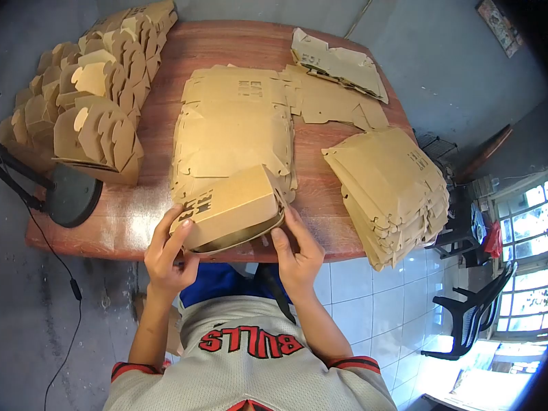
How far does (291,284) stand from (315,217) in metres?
0.146

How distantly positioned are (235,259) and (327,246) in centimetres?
17.1

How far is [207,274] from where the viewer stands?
51.7 cm

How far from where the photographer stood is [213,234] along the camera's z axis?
0.253m

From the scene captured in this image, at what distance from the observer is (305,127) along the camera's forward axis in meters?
0.434

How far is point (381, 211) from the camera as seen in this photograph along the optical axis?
0.325 meters

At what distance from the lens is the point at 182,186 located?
1.079 feet

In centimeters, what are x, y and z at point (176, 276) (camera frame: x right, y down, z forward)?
(-13.2, 9.8, 25.5)

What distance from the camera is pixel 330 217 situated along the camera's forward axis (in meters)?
0.395

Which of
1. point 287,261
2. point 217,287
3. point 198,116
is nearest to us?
point 287,261

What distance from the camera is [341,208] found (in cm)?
40.3

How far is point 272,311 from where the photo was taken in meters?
0.439

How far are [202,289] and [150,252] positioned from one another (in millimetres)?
289

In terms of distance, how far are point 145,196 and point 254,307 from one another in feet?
1.094

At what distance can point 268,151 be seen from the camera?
35.5 cm

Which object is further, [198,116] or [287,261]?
[198,116]

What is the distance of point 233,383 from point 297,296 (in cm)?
16.1

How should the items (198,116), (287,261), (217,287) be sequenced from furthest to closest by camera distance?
(217,287) > (198,116) > (287,261)

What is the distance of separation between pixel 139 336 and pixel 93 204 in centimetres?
26.4

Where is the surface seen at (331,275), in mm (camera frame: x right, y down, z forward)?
(329, 385, 1095)

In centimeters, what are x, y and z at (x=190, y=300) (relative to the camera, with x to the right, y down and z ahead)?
(-20.5, 24.0, 45.9)
